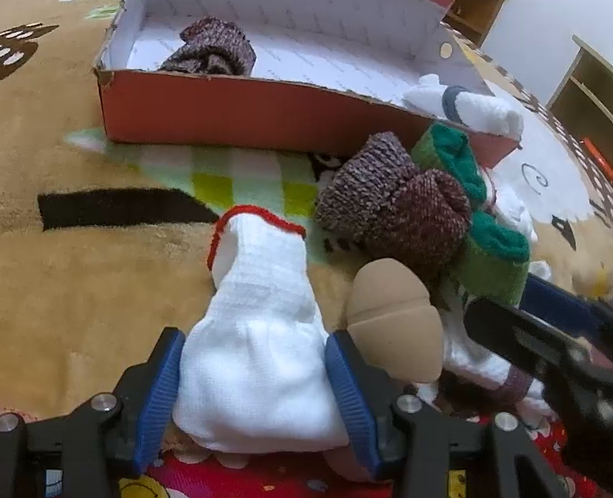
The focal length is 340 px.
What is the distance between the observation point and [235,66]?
0.144 metres

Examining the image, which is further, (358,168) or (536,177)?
(536,177)

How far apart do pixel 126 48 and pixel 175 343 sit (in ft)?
0.616

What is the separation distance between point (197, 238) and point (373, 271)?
0.261ft

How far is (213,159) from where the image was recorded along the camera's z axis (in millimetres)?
168

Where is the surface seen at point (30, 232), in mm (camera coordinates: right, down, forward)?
(-127, -8, 121)

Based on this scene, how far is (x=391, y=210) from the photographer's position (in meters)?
0.147

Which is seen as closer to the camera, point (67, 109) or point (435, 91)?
point (67, 109)

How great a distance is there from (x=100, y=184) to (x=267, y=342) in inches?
4.34

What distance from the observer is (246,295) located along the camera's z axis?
107mm

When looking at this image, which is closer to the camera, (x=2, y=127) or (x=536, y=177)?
(x=2, y=127)

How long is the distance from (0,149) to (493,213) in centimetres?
29.5

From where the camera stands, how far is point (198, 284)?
139mm

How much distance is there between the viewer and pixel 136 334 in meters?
0.117

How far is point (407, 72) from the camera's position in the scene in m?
0.298

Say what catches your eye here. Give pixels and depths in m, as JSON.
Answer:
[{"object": "white glove", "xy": [262, 348], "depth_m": 0.100}, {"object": "box", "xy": [256, 119], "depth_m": 0.159}]

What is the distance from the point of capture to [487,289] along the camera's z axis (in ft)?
0.430

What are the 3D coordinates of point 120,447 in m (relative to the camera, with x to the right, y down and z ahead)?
(-0.040, 0.045, 0.058)
